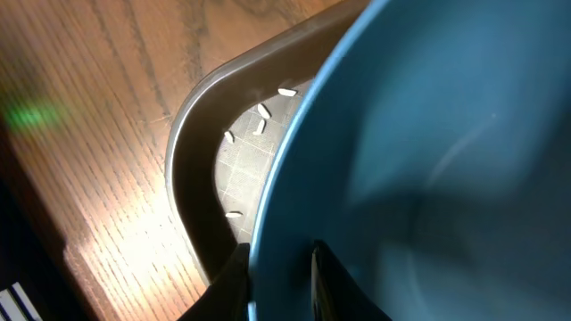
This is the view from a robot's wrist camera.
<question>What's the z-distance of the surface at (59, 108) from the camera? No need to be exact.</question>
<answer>15 centimetres</answer>
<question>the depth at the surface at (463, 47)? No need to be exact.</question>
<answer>8 centimetres</answer>
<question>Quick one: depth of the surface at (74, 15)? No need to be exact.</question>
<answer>13 centimetres</answer>
